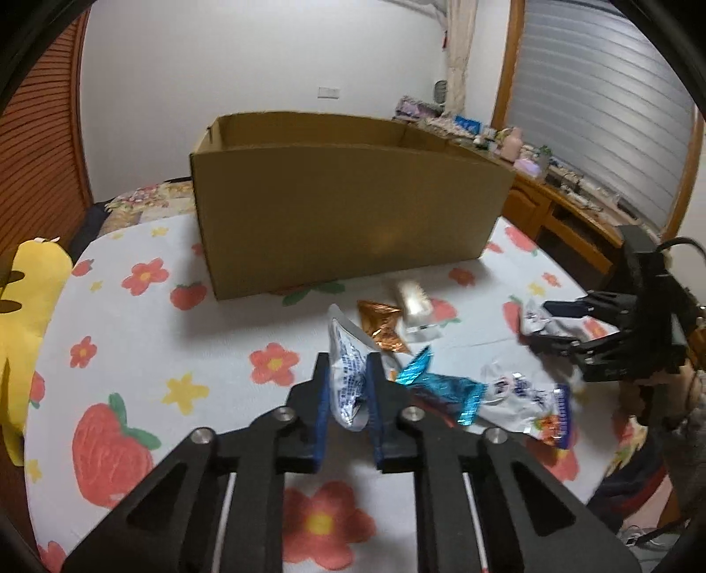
Which is more close to camera, the point at (x=414, y=89) or the point at (x=524, y=157)?
the point at (x=524, y=157)
Judging from the image, how far is the point at (x=204, y=84) from the point at (x=414, y=89)? No need to be exact. Spell it out.
six feet
How far does the camera sit from the point at (x=204, y=84)? No need to be exact. Spell it out.
four feet
How far does the point at (x=522, y=294) lie from the point of view of this shot? No need to be exact. Spell it out.
one foot
